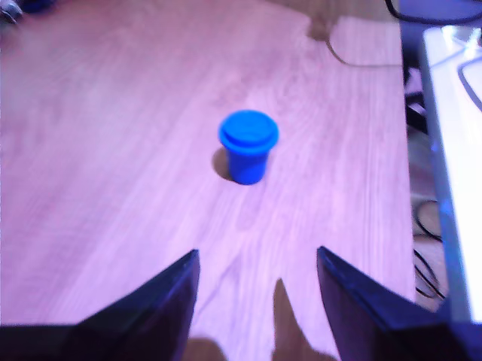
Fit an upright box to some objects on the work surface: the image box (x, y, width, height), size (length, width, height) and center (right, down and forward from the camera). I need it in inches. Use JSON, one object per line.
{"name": "blue cup", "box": [219, 110, 60, 75], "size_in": [1.3, 1.3, 1.6], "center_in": [0.2, -0.7, 8.5]}

